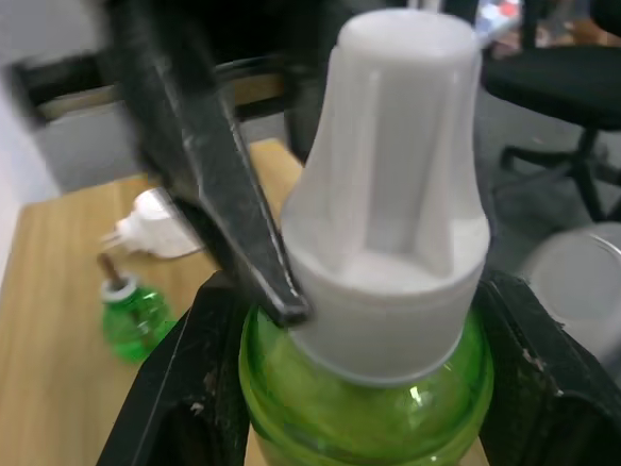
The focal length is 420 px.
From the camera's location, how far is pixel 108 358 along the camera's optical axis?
0.892 ft

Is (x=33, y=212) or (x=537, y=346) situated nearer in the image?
(x=537, y=346)

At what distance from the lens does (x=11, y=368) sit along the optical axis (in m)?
0.273

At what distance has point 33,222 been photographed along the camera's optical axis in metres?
0.421

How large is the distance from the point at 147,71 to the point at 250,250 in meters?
0.036

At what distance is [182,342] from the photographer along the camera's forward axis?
0.063 meters

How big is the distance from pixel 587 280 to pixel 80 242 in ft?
1.365

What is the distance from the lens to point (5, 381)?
10.42 inches

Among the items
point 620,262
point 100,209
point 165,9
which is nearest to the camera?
point 165,9

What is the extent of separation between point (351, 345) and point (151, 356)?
0.030 meters

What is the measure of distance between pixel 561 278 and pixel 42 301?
0.393 metres

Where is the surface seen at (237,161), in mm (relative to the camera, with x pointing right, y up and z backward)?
(-11, 11, -63)

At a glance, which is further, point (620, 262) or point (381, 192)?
point (620, 262)

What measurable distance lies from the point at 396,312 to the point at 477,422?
0.087 feet

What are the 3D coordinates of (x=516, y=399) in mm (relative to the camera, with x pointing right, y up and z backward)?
(31, -25, -62)

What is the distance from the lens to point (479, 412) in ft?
0.205

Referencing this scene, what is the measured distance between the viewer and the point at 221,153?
0.063 meters

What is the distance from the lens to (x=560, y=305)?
0.301m

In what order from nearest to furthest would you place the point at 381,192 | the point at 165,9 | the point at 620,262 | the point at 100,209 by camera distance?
the point at 381,192, the point at 165,9, the point at 620,262, the point at 100,209

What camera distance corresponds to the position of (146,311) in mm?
265

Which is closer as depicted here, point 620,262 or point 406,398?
point 406,398

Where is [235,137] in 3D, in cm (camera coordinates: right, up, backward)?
(-1.2, 1.5, -6.4)

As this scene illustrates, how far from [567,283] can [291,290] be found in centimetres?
30.7
